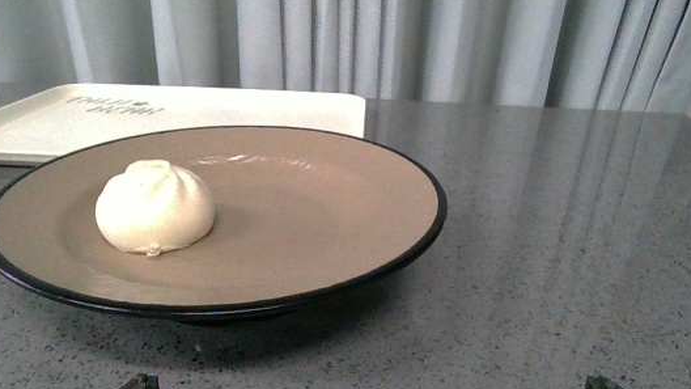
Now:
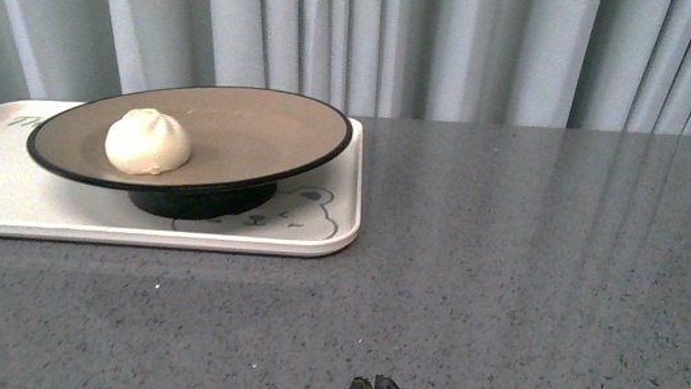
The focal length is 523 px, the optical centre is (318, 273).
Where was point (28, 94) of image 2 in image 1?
[76, 80]
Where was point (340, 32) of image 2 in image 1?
[347, 23]
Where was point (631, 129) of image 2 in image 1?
[601, 105]
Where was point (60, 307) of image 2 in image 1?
hidden
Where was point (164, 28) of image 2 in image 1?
[196, 22]
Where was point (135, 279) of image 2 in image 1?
hidden
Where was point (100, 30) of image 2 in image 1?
[141, 25]
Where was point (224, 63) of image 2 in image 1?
[248, 53]
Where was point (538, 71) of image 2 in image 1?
[518, 56]
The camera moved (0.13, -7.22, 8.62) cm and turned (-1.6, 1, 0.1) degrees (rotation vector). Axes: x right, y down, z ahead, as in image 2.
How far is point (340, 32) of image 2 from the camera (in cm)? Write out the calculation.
In image 1: (347, 23)
Lens distortion: small
With the camera's turn undone = (347, 23) rotated by (1.6, -1, -0.1) degrees = (338, 5)
Disparity in y = 5 - 32 = -27 px
Pixels from centre = 5 - 273 = -268 px
Depth = (focal length × move down - pixels from centre × move ahead) / disparity = (523 × (-7.22) - (-268) × 8.62) / (-27) = (-3776.06 - (-2310.16)) / (-27) = -1465.9 / (-27) = 54.3 cm
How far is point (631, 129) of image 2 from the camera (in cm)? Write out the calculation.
In image 1: (601, 105)
Lens distortion: small
With the camera's turn undone = (601, 105) rotated by (1.6, -1, -0.1) degrees = (592, 90)
Disparity in x = 592 - 631 = -39 px
Pixels from centre = 592 - 318 = 274 px
Depth = (focal length × move right - pixels from centre × move ahead) / disparity = (523 × 0.13 - 274 × 8.62) / (-39) = (67.99 - 2361.88) / (-39) = -2293.89 / (-39) = 58.8 cm
